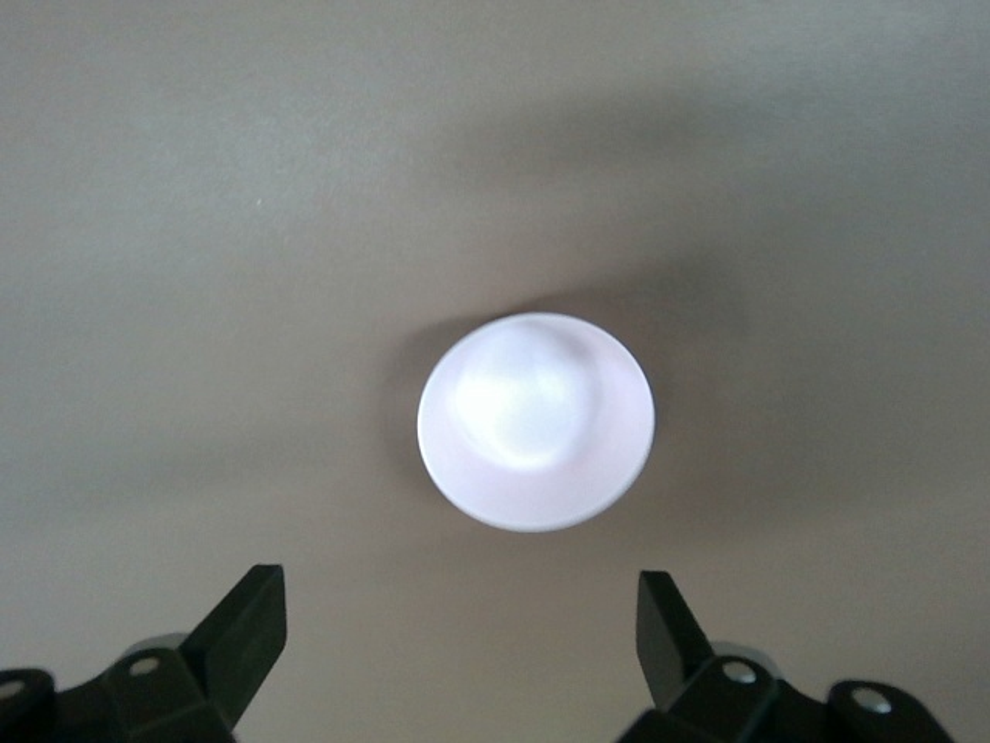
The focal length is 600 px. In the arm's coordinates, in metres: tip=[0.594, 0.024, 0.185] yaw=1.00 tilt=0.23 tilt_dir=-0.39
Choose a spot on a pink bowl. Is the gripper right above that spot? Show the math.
Pink bowl: at (535, 421)
Spot straight below the gripper: (467, 395)
Gap right in the image ≈ 0.038 m
Gap up in the image ≈ -0.018 m
Image right, in the arm's axes = (cos(yaw), sin(yaw)) = (cos(1.00), sin(1.00)) = (0.540, 0.841)
Image up, in the arm's axes = (-sin(yaw), cos(yaw)) = (-0.841, 0.540)
Move = gap right × image right + gap up × image up = 0.038 × (0.540, 0.841) + (-0.018) × (-0.841, 0.540) = (0.036, 0.022) m
Target = tip + move = (0.594, 0.024) + (0.036, 0.022) = (0.630, 0.046) m
Distance to move = √(0.036² + 0.022²) = 0.042 m
Lined up (within 0.02 m)? 0.042 ≥ 0.02, so no
